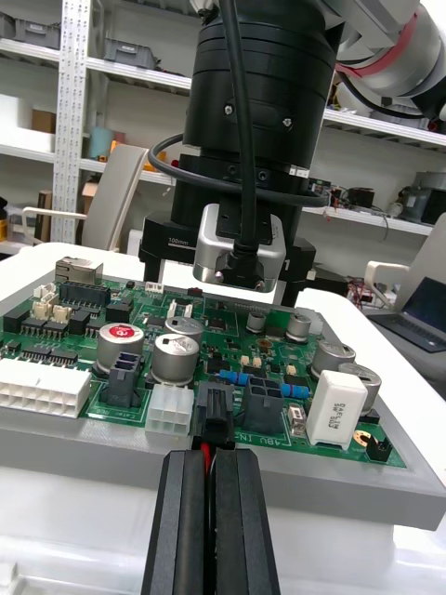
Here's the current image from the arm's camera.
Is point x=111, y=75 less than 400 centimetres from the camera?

Yes.

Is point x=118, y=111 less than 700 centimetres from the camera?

Yes.

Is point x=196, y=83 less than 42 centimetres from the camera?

Yes.

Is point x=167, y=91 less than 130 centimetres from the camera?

No.

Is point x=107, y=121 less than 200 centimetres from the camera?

No.

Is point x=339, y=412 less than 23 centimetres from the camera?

Yes.

